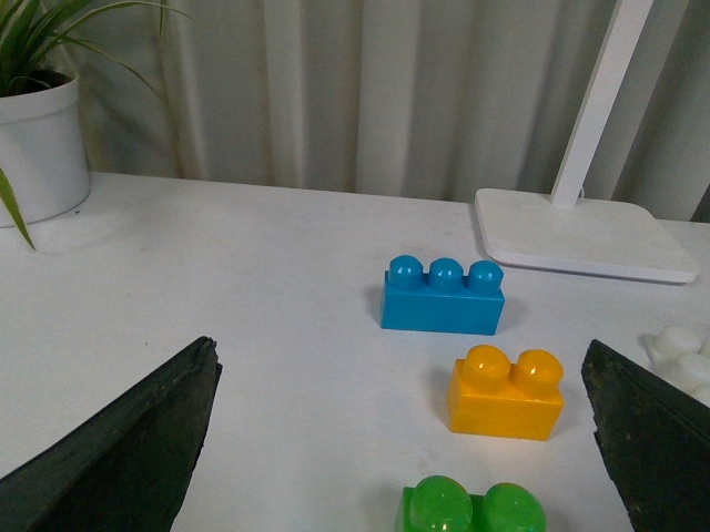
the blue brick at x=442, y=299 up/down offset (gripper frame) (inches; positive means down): +5.0
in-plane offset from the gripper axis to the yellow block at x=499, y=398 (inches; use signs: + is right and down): [+3.1, +5.3]
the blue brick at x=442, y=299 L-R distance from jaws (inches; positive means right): +2.3
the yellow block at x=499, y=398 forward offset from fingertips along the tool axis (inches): 4.5
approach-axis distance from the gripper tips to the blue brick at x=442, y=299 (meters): 0.215
